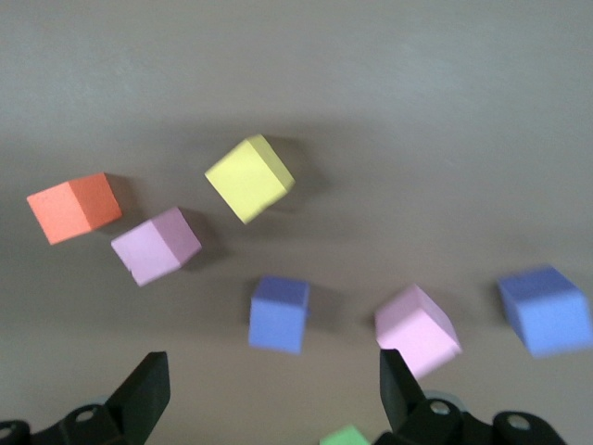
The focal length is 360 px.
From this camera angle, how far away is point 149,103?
15.91 inches

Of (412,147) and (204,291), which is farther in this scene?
(204,291)

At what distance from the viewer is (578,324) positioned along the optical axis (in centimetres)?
34.5

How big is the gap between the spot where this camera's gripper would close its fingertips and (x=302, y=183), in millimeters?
264

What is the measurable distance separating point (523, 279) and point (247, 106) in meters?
0.355

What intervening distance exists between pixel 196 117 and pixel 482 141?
11.98 inches

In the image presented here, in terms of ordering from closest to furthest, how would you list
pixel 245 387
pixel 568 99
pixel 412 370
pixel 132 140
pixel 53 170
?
pixel 568 99 < pixel 412 370 < pixel 132 140 < pixel 53 170 < pixel 245 387

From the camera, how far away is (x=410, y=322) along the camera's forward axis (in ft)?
1.237

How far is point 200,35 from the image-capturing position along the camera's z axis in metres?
0.372

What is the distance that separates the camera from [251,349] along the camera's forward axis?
0.491 meters

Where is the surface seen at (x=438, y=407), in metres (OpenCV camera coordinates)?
(0.041, 0.053, 0.103)

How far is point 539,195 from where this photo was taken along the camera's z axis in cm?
36.7

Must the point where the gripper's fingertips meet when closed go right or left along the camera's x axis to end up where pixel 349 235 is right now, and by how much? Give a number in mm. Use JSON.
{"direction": "right", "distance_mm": 70}

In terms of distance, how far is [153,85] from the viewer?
1.302 feet

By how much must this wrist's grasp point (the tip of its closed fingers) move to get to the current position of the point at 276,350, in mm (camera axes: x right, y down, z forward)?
(-19, 112, 321)

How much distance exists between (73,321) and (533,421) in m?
0.591

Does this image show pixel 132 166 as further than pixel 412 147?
Yes

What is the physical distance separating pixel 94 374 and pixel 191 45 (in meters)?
0.500

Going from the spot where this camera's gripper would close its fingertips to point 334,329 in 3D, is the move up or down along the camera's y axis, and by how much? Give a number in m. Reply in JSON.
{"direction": "down", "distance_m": 0.076}

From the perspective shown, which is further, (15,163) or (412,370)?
(15,163)

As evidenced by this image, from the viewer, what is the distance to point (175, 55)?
38.3 cm

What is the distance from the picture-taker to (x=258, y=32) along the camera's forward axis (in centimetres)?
36.2

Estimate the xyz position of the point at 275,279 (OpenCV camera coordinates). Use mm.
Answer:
(-29, 69, 445)

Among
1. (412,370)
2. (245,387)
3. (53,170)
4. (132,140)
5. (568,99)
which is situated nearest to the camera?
(568,99)

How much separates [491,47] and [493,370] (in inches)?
14.52

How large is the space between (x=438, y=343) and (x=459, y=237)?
0.116 meters

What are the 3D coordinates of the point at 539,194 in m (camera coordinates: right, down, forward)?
(0.249, -0.031, 0.367)
